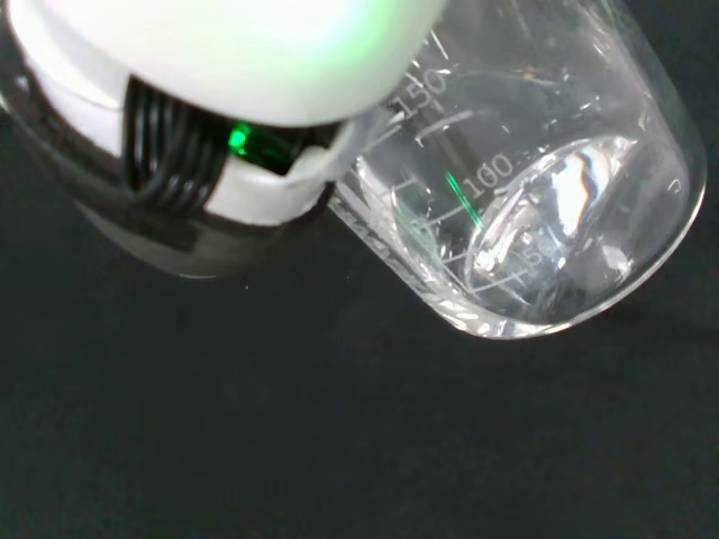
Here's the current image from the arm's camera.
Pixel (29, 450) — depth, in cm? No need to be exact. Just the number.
24
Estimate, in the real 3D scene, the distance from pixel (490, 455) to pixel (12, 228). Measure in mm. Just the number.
202
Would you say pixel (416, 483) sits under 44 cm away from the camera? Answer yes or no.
yes
